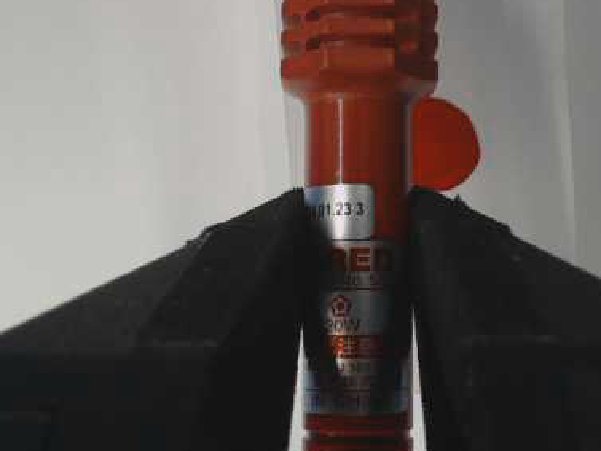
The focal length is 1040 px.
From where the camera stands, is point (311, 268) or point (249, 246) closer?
point (249, 246)

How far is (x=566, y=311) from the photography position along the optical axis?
3.72 inches

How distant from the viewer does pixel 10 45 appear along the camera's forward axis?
0.721 feet

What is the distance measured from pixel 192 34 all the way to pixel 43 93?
0.111 ft

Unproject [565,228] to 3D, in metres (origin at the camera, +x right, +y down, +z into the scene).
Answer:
(0.053, 0.001, 0.204)

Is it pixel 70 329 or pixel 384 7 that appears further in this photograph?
pixel 384 7

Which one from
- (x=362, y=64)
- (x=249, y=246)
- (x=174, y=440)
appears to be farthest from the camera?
(x=362, y=64)

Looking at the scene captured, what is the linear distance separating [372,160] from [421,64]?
16mm

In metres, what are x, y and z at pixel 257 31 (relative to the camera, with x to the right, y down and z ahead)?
(-0.009, -0.041, 0.216)

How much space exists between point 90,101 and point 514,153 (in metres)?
0.089

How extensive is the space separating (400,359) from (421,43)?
0.047m

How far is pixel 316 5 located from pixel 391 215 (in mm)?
33

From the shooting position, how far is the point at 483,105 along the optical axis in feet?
0.652

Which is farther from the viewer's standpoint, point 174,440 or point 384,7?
point 384,7

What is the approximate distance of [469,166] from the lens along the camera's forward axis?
0.649 feet

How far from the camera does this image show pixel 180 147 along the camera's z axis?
22.1 cm

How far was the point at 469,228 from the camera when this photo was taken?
128 mm

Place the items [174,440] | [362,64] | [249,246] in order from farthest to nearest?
1. [362,64]
2. [249,246]
3. [174,440]

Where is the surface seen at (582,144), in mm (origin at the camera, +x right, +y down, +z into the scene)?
(60, -17, 216)

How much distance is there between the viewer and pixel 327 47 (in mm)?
152

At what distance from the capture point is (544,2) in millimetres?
198

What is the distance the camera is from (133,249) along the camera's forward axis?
8.86 inches
